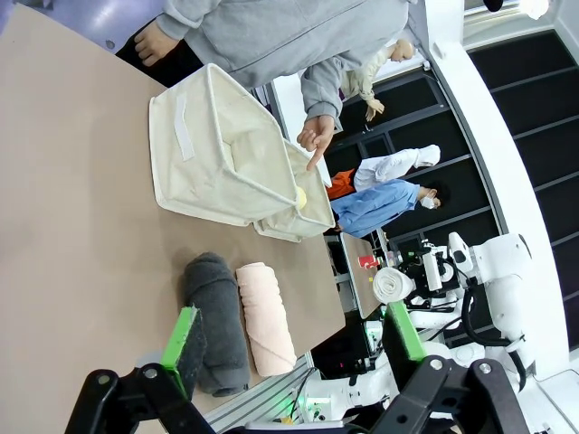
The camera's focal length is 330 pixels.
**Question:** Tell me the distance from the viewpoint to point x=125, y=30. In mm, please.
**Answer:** ~1504 mm.

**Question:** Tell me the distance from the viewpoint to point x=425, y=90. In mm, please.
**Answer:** ~3759 mm.

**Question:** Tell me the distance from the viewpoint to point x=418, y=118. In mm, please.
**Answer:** ~3791 mm.

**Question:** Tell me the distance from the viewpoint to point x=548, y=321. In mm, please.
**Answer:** ~2876 mm.

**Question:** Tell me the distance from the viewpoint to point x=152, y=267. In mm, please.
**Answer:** ~431 mm.

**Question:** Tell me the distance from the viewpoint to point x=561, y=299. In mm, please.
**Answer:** ~2838 mm.

